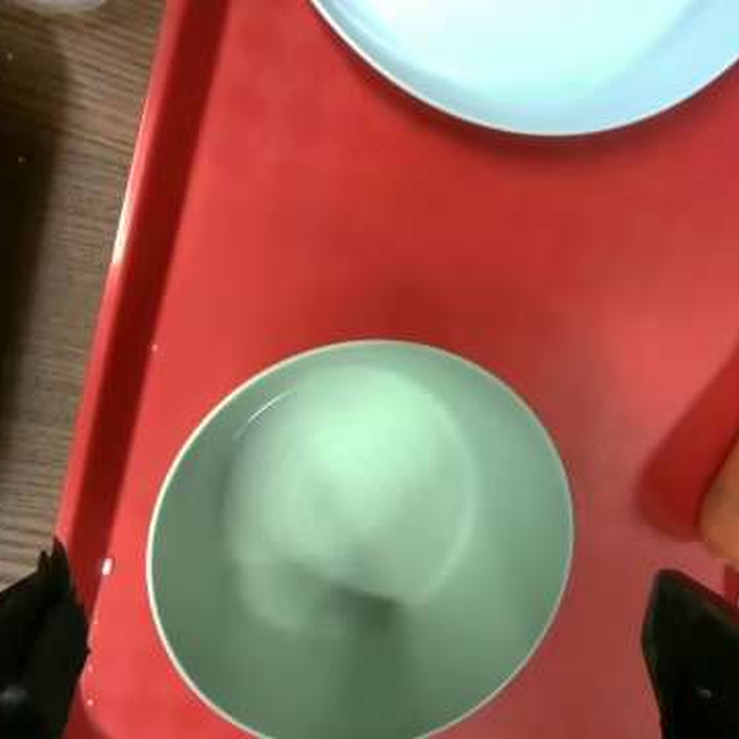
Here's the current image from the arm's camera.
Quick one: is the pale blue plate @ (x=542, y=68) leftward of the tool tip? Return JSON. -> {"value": false}
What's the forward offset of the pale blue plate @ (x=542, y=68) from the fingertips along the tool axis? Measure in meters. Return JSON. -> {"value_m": 0.17}
